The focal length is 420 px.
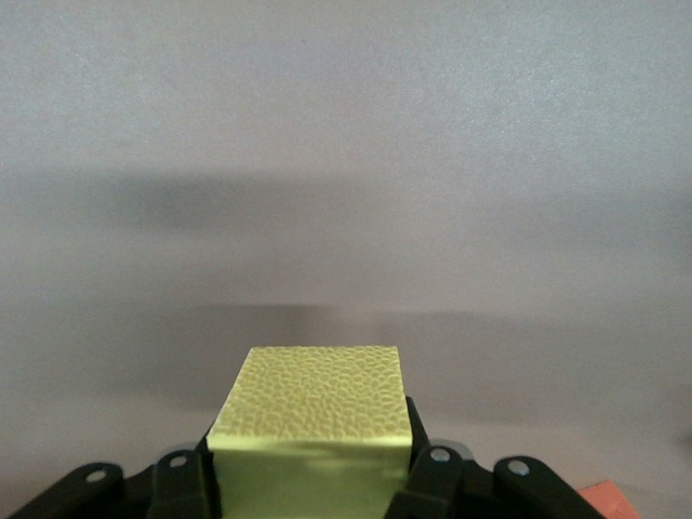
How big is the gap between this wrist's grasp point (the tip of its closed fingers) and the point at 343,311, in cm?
9.1

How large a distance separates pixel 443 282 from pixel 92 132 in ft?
0.70

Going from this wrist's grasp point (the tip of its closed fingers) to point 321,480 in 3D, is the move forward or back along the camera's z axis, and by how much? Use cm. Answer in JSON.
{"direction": "back", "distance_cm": 4.9}

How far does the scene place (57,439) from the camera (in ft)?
0.92

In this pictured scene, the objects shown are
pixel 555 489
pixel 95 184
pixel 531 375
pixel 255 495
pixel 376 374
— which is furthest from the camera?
pixel 531 375

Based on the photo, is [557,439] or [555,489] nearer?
[555,489]

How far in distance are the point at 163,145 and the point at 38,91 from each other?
0.07m

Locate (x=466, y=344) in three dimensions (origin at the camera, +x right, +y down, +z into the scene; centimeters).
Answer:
(7.1, 5.0, 25.2)

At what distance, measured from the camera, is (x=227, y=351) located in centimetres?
25.9

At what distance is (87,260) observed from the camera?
9.68 inches

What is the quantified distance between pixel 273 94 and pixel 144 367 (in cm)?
18.4

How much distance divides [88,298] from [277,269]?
0.390 ft

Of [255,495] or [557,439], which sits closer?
[255,495]

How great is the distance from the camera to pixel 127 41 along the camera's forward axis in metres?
0.21

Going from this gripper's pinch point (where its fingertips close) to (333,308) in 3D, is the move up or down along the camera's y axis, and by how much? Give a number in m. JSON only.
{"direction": "up", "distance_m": 0.032}

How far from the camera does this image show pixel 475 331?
249 millimetres

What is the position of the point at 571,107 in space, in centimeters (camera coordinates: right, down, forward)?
(11.6, -8.0, 21.5)

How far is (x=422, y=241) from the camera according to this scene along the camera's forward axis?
9.30 inches

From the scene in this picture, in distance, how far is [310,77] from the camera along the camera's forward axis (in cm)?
21.5

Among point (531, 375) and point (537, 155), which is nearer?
point (537, 155)

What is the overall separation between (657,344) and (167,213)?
298mm

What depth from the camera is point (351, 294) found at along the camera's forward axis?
246 mm

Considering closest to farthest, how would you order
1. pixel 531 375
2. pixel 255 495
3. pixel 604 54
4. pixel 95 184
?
pixel 255 495, pixel 604 54, pixel 95 184, pixel 531 375

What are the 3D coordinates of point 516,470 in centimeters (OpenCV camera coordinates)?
(4.2, 5.2, 10.4)

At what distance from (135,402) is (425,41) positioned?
0.28 meters

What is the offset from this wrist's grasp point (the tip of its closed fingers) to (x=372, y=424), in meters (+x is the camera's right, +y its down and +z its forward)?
(0.018, -0.013, -0.044)

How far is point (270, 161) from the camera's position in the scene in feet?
0.75
